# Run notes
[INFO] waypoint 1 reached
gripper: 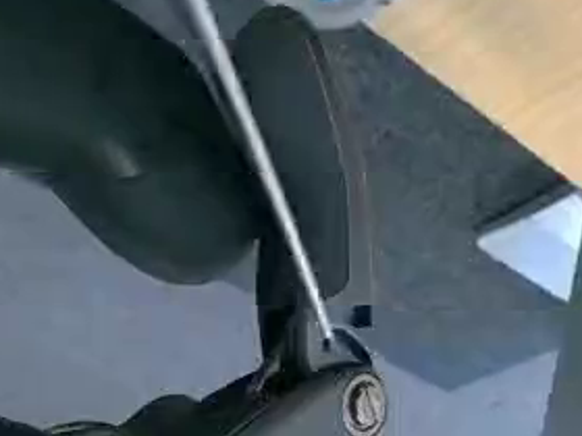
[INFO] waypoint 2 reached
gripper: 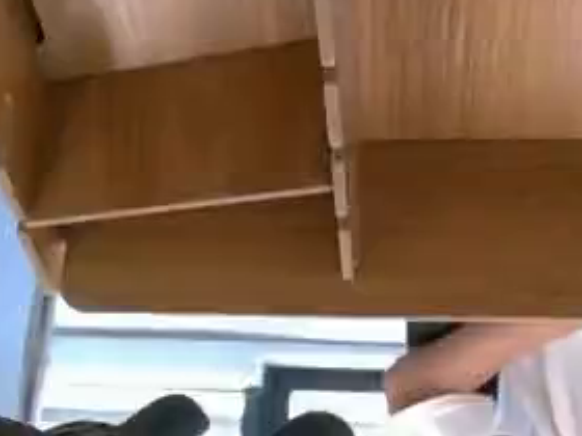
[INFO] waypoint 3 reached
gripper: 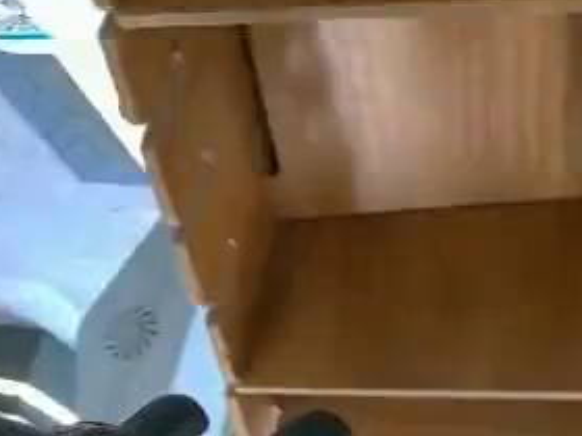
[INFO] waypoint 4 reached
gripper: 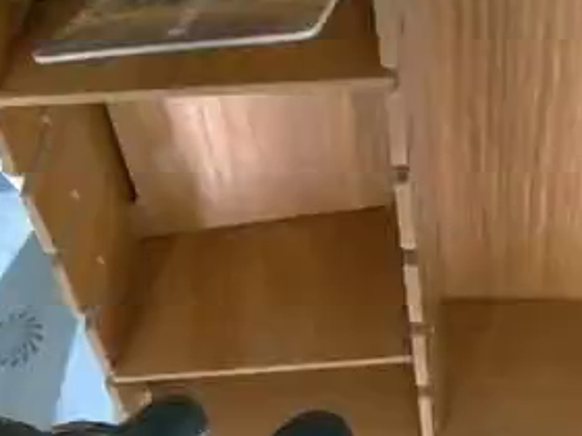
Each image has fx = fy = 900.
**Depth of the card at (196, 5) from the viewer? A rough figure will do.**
0.2 m or so.

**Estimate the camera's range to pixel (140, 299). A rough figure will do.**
Somewhere near 0.3 m.

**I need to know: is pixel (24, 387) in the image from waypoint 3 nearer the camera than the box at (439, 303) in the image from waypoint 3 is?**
no

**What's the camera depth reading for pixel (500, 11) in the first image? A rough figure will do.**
0.2 m or so.

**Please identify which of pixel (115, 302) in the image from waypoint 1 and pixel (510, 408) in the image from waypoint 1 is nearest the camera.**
Pixel (115, 302) in the image from waypoint 1 is closer.

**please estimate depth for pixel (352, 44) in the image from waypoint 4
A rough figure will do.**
Maybe 0.2 m.

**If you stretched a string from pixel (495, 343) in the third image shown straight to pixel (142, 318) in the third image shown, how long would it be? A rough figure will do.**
Best guess: 1.2 m.

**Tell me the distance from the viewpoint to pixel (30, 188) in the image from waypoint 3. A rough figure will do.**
Close to 2.2 m.

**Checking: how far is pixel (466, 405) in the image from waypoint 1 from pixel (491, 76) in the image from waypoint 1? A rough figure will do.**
About 1.9 m, straight-line.

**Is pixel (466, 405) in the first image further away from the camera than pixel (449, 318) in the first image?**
yes

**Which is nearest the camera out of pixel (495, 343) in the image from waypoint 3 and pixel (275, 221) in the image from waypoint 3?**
Pixel (495, 343) in the image from waypoint 3 sits closer.

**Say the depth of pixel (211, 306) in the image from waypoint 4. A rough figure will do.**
Its depth is about 0.3 m.

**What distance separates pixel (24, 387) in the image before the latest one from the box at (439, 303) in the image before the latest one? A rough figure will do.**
Roughly 3.1 m in a straight line.

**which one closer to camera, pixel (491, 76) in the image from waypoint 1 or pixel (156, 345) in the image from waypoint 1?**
Pixel (491, 76) in the image from waypoint 1.

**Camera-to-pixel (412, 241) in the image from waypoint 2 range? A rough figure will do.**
Approximately 0.3 m.

